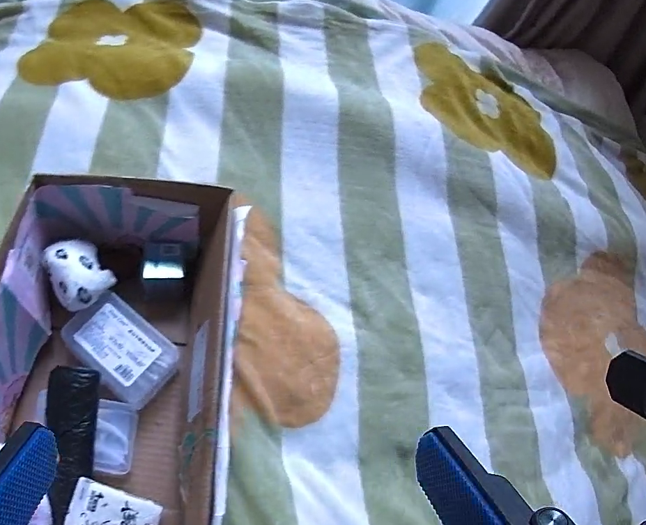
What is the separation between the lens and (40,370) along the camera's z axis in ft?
1.026

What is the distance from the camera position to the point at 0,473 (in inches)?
2.64

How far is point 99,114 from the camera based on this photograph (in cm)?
43.9

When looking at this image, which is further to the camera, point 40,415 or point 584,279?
point 584,279

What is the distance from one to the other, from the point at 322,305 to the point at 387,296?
71 millimetres

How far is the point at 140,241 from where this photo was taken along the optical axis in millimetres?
386

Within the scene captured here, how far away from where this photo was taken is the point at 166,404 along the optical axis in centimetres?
33.7

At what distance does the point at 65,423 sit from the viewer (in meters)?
0.254

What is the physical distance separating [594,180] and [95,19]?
808 mm

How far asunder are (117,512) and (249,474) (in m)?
0.109

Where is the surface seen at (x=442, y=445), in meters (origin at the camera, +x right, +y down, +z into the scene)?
(0.033, 0.046, 0.104)

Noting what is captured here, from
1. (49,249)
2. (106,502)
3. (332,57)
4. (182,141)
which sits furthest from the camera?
(332,57)

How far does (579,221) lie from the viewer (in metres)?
0.546

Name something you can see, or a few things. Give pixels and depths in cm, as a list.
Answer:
- blanket [377,242]: 46.1 cm
- black roll [74,409]: 26.1 cm

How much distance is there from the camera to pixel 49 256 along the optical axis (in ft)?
1.035

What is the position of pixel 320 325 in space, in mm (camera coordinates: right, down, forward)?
(-2, 58, 402)

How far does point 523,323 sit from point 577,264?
0.492 ft

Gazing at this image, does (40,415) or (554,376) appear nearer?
(40,415)
